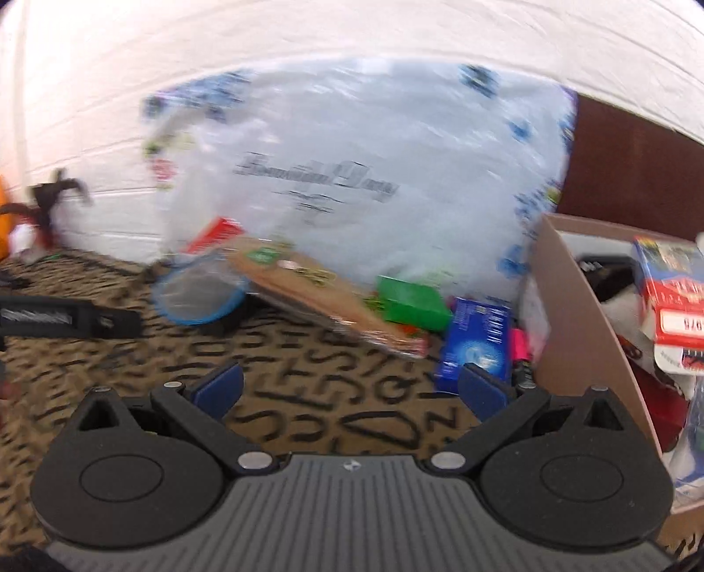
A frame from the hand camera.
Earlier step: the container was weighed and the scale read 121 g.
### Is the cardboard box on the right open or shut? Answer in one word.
Open

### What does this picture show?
A black gripper faces a patterned surface holding small packaged items, an open cardboard box and a large white plastic bag in front of a white wall.

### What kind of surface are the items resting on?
A brown and black patterned cloth

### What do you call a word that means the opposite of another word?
An antonym

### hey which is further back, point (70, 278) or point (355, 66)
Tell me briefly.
Point (70, 278).

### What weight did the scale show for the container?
The scale showed 121 g.

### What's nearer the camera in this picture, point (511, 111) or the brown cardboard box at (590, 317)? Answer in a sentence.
The brown cardboard box at (590, 317) is nearer the lens.

